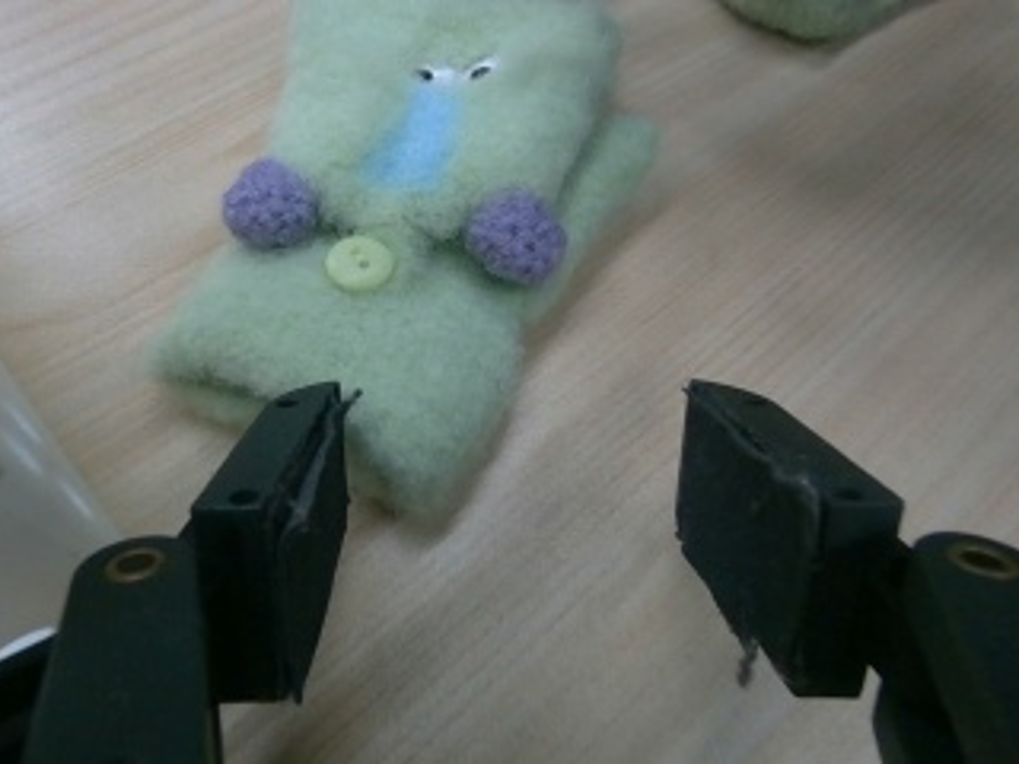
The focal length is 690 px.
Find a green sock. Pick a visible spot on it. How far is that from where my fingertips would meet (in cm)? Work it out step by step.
Where the fingertips would meet: pixel (524, 421), depth ≈ 11.2 cm
Green sock: pixel (425, 240), depth ≈ 12.0 cm
Ahead = object depth - fingertip depth = 12.0 - 11.2 = 0.8 cm
Right of the fingertips ≈ -1.7 cm
Down from the fingertips ≈ -3.1 cm
Distance = √(ahead² + right² + down²) = √(0.8² + (-1.7)² + (-3.1)²) = 3.6 cm
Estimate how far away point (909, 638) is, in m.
0.063
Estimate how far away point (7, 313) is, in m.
0.131
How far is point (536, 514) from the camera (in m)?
0.114
